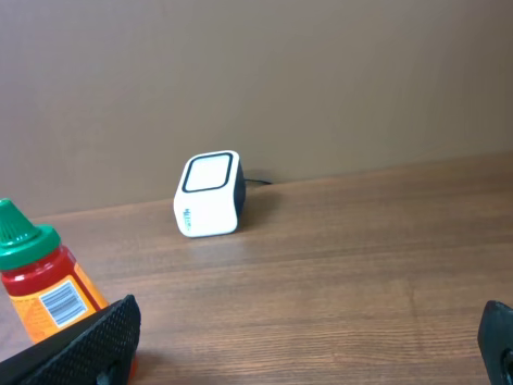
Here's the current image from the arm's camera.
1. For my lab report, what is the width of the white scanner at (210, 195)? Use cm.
10.1 centimeters
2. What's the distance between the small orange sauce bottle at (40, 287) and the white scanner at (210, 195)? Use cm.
34.3 centimeters
